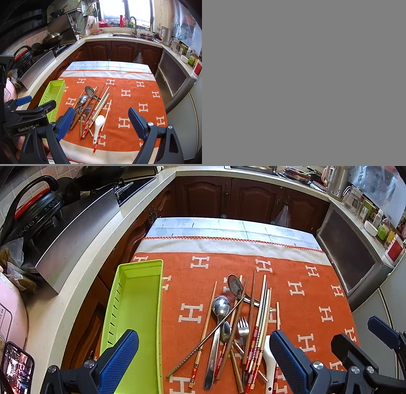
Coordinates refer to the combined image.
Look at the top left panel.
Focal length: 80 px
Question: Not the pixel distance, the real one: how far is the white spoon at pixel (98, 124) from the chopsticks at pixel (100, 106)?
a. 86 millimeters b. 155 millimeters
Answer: a.

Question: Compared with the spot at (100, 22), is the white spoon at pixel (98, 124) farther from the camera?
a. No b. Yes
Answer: a.

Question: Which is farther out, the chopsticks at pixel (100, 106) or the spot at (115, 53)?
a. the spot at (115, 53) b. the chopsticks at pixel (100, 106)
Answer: a.

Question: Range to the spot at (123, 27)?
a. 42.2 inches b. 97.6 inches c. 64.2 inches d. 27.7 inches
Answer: a.

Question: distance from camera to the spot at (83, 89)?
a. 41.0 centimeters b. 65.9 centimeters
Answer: a.

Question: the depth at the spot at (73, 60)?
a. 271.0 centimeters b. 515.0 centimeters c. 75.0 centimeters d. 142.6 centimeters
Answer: c.

